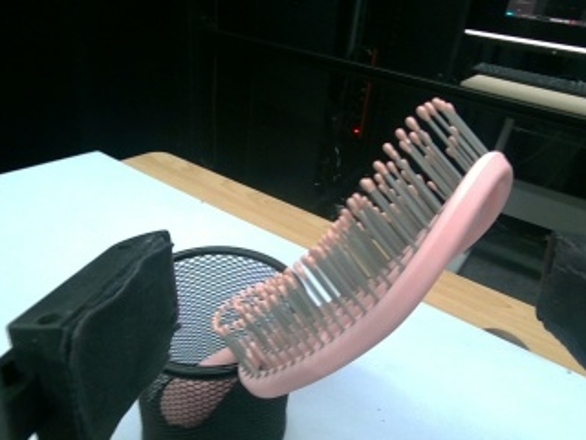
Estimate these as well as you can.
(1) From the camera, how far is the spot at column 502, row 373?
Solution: 293 millimeters
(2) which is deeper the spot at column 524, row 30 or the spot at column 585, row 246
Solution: the spot at column 524, row 30
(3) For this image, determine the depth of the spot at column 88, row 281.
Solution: 69 millimeters
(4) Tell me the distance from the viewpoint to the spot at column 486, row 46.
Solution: 1325 millimeters
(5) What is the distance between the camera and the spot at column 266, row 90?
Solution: 1507 millimeters
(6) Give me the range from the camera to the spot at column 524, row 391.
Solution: 280 millimeters
